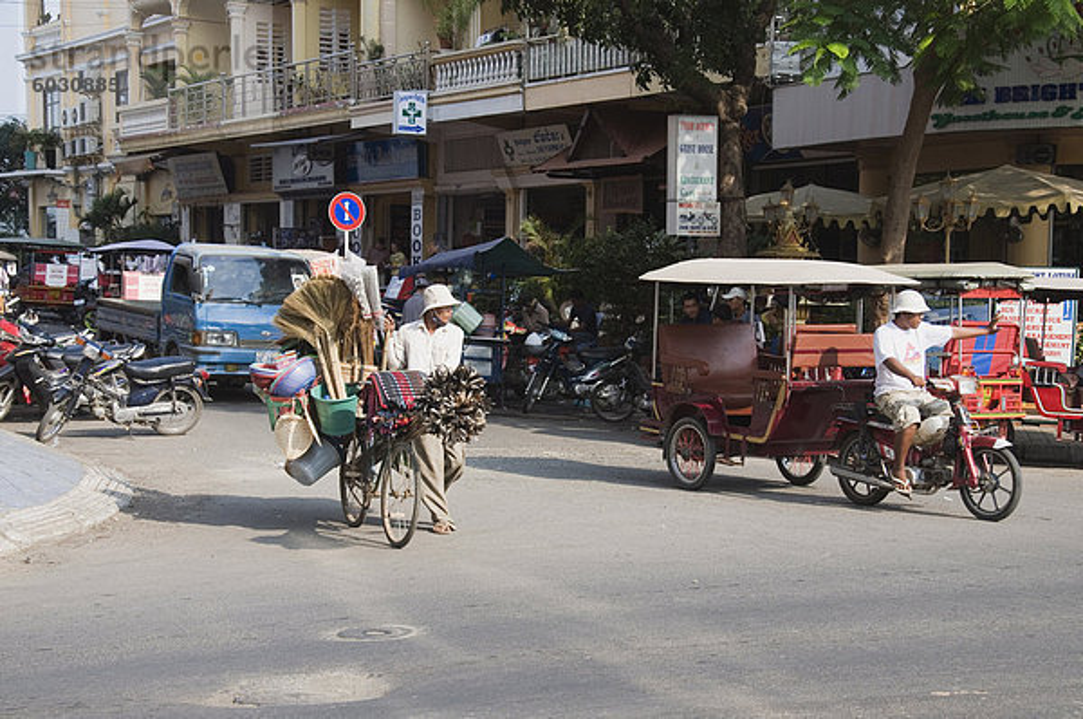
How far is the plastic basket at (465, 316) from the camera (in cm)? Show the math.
Opposite edges: (455, 306), (477, 329)
True size ~ 24.2 cm
Apparent size = sqrt((477 - 455)**2 + (329 - 306)**2) = 32 px
Focal length ~ 1250 px
Depth = focal length * true size / apparent size = 1250 * 24.2 / 32 = 945.3 cm
